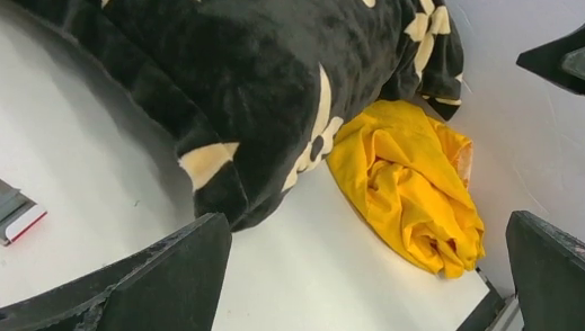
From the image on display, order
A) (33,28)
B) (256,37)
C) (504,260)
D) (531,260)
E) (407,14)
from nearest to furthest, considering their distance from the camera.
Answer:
(531,260)
(256,37)
(33,28)
(407,14)
(504,260)

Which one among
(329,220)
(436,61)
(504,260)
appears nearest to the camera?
(329,220)

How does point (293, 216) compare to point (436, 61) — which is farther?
point (436, 61)

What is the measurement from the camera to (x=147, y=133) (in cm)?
56.0

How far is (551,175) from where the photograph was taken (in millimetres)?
789

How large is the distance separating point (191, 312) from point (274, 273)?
430 mm

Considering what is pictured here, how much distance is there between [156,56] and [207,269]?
1.263 ft

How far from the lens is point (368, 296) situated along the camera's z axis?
60.5cm

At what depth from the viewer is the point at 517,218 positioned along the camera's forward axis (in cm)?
12.7

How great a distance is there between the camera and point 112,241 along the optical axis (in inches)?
18.04

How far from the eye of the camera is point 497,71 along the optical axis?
2.699ft

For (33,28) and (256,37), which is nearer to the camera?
(256,37)

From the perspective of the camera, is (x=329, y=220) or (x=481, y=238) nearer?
(x=329, y=220)

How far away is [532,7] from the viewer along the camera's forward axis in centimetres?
76.7

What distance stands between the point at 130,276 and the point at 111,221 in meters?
0.394

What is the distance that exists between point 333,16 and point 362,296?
336mm

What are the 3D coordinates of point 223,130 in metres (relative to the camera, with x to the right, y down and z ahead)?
(-0.060, -0.032, 0.457)

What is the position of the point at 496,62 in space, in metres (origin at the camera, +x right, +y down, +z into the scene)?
(0.364, -0.185, 0.822)

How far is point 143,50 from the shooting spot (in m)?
0.484

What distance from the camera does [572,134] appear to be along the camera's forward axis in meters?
0.757

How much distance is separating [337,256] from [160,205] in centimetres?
22.8

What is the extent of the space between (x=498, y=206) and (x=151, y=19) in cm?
67.5

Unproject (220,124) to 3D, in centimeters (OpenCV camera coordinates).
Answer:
(-6.3, -3.8, 45.9)
